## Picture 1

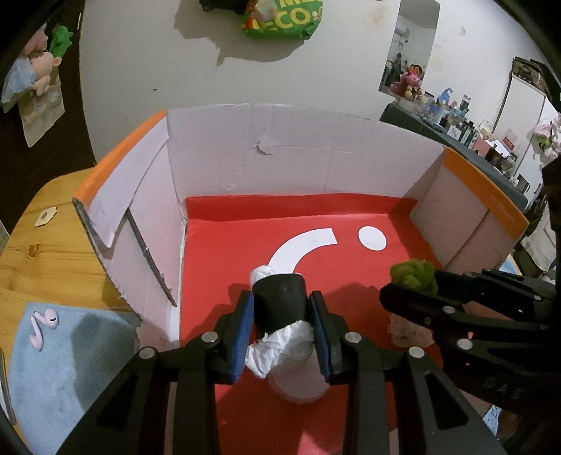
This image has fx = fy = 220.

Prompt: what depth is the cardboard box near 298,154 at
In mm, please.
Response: 169

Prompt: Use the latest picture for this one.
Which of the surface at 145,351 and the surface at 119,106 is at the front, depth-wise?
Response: surface at 145,351

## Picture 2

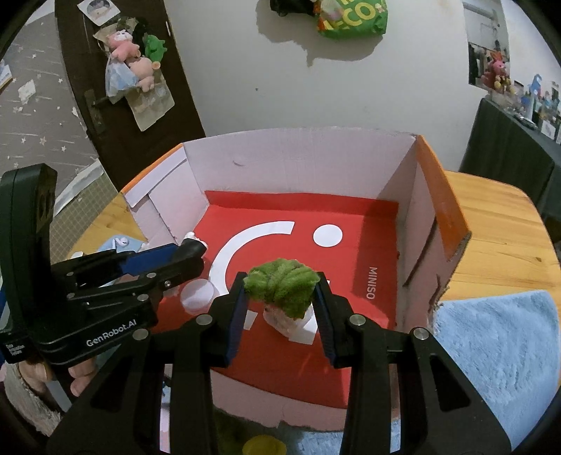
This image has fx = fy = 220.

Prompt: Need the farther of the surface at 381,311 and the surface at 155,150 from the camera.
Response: surface at 155,150

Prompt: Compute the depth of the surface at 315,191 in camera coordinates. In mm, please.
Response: 245

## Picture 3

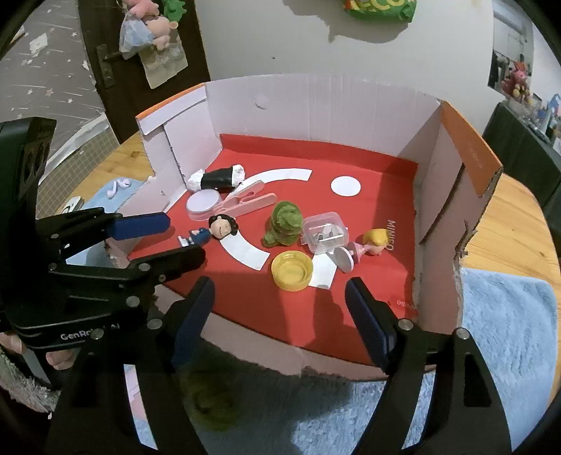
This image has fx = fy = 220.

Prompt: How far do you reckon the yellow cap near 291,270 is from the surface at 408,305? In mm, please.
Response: 92

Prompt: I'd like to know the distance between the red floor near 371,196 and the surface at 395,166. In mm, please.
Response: 49

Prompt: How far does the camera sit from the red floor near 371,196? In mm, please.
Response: 210

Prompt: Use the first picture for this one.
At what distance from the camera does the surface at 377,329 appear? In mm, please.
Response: 144

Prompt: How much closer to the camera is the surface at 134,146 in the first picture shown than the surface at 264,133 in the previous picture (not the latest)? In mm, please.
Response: 145

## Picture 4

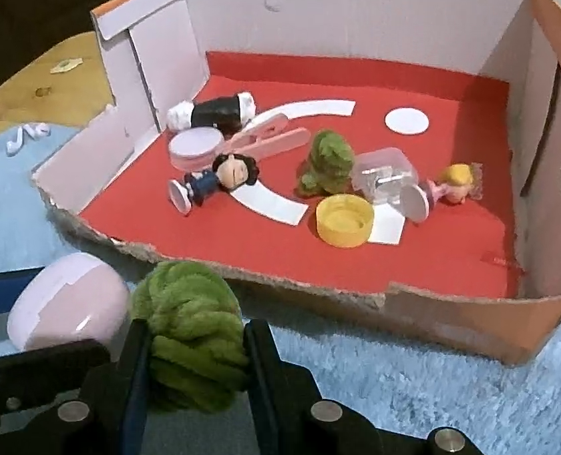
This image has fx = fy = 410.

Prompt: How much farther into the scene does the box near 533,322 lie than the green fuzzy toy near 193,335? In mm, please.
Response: 24

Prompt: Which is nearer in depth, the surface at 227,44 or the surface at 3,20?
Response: surface at 227,44

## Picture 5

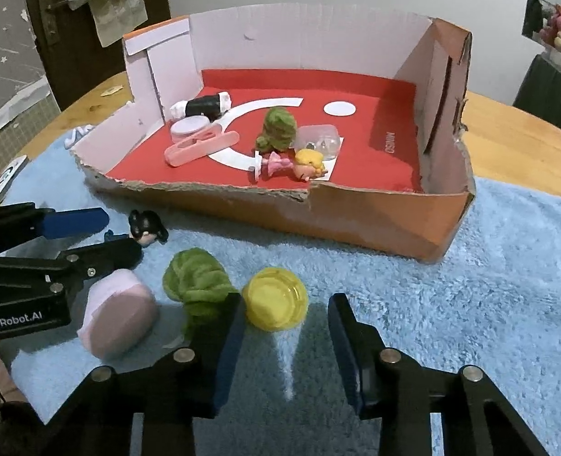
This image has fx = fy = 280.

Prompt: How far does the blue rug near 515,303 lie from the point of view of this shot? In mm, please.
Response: 118

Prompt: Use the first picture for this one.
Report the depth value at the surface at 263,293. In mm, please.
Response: 118

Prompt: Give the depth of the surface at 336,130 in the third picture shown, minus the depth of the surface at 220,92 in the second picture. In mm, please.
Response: -1010

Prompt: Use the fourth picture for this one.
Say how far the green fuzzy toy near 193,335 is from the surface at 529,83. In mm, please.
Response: 274

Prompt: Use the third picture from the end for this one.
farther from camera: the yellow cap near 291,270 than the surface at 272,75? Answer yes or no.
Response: No

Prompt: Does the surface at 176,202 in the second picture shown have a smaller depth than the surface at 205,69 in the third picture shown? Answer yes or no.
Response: Yes

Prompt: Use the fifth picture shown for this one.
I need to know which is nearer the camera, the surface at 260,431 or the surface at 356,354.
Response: surface at 356,354

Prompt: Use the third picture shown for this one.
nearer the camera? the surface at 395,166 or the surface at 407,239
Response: surface at 407,239

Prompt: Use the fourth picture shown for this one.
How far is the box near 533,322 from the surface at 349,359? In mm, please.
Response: 80

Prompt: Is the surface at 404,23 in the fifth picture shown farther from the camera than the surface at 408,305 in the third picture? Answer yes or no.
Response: Yes

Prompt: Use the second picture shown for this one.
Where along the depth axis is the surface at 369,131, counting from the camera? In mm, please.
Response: 176

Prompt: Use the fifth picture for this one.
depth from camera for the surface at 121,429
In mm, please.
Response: 51

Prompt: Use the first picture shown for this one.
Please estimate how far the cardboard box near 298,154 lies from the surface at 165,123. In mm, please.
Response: 108

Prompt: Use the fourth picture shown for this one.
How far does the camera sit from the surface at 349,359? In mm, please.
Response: 171

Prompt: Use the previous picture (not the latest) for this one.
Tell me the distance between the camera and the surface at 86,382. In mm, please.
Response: 82

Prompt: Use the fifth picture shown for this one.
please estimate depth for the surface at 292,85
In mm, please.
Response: 295

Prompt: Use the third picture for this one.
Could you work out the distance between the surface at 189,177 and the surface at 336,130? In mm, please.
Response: 185

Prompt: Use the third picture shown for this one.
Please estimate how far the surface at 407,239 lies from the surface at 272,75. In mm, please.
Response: 218

